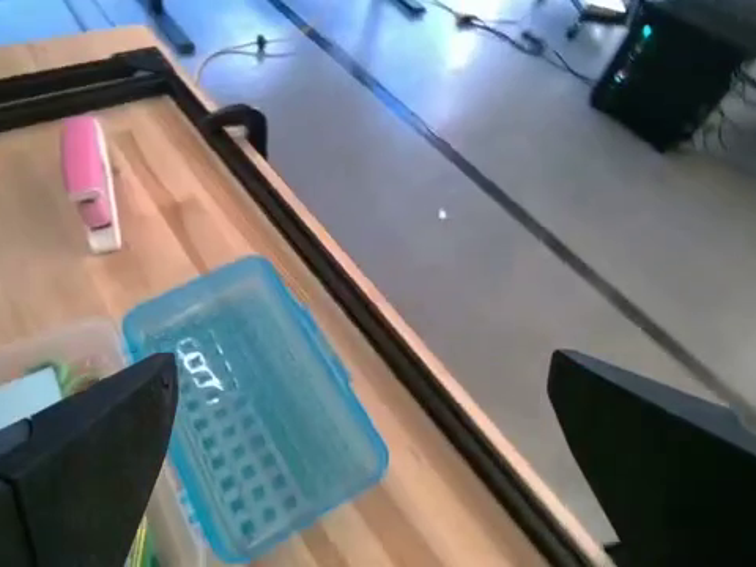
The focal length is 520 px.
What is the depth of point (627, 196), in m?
2.172
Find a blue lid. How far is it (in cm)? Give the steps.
Pixel: (276, 443)
Edges: (191, 283), (311, 524)
Apparent span = √((311 - 191)² + (524 - 283)²) = 269 px
Real span ≈ 21.5 cm
Distance from the camera = focal length × real span / apparent span = 520 × 21.5 / 269 = 41.6 cm
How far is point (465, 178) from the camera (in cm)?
208.3
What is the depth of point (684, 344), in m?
1.729
